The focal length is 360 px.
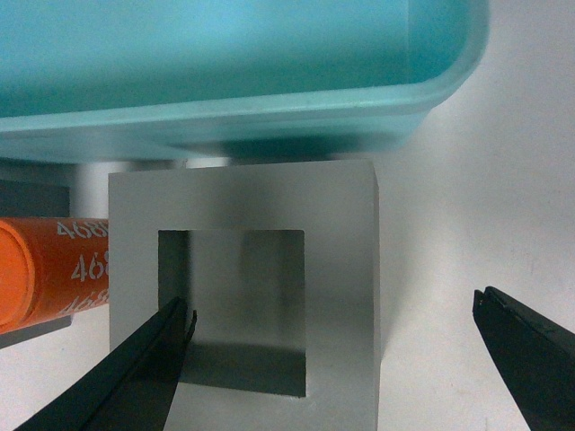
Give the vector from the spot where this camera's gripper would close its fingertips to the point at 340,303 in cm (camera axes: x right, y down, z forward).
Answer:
(0.7, 0.2, 0.3)

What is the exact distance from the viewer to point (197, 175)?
0.118 m

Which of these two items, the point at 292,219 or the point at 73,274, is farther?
the point at 73,274

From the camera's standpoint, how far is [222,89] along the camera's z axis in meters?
0.201

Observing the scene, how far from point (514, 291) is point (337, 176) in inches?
4.62

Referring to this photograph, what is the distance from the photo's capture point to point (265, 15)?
194mm

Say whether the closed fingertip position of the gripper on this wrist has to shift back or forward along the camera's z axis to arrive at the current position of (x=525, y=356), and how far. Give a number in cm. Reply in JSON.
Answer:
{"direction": "back", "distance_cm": 1.9}

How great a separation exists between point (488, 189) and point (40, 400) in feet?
0.980

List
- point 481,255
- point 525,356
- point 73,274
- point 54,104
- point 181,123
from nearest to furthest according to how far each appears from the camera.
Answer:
1. point 525,356
2. point 181,123
3. point 73,274
4. point 481,255
5. point 54,104

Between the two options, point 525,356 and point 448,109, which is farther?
point 448,109

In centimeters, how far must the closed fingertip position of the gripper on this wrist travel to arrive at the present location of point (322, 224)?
2.2

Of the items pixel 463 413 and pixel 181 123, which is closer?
pixel 181 123

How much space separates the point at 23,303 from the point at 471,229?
0.634 feet

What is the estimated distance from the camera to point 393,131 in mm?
131

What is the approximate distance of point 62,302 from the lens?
0.145m

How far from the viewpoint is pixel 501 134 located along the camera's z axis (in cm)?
16.6

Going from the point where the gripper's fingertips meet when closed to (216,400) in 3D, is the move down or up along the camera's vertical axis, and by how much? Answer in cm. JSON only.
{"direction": "down", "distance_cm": 3.5}

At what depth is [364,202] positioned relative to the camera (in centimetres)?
10.4

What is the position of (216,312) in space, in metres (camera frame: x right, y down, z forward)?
(-0.026, 0.033, 0.126)

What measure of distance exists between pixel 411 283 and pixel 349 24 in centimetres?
13.5

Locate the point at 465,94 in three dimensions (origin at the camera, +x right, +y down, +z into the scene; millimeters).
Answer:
(85, -60, 170)

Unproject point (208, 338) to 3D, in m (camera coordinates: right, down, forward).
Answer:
(-0.028, 0.042, 0.126)

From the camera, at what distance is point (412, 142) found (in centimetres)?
17.6

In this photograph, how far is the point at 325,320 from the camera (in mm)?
104

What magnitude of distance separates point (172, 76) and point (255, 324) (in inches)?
6.22

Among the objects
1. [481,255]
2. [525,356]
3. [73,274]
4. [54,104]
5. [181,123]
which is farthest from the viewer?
[54,104]

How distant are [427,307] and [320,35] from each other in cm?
14.9
